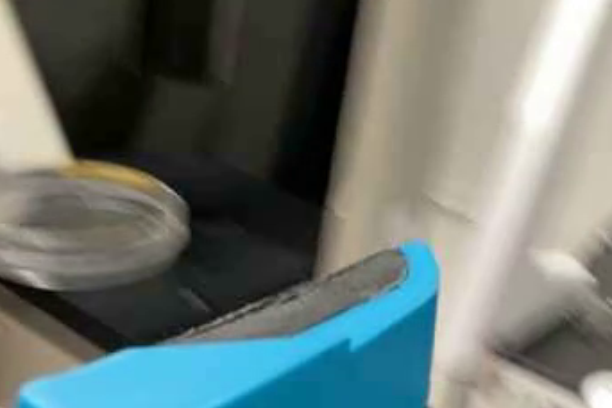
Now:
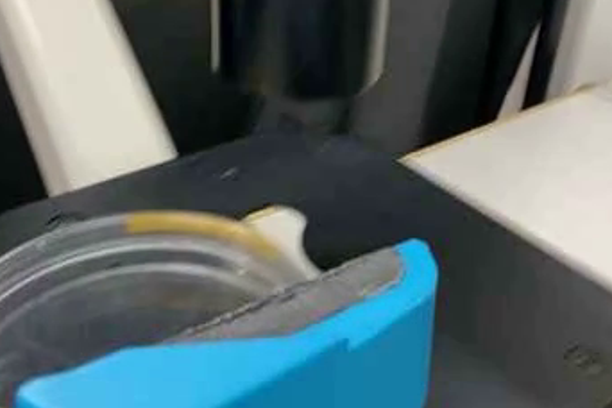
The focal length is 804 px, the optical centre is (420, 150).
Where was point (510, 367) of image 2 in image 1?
[288, 248]
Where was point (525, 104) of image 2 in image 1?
hidden
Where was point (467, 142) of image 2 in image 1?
hidden
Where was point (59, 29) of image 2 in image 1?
out of view
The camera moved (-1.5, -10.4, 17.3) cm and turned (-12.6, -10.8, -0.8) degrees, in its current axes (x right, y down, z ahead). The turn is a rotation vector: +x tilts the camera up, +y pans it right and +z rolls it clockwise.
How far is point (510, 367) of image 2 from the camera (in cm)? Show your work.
In image 1: (288, 248)
Lens distortion: small
Corrected for the turn = (288, 248) rotated by (12.6, 10.8, 0.8) degrees = (441, 69)
Disparity in y = 69 - 367 = -298 px
Pixels from centre = 69 - 150 = -81 px
Depth = (focal length · move down - pixels from centre · move ahead) / disparity = (804 · (-10.4) - (-81) · 17.3) / (-298) = (-8361.6 - (-1401.3)) / (-298) = -6960.3 / (-298) = 23.4 cm
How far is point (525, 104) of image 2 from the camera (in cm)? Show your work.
In image 1: hidden, so can't triangulate
Depth ≈ 114.2 cm
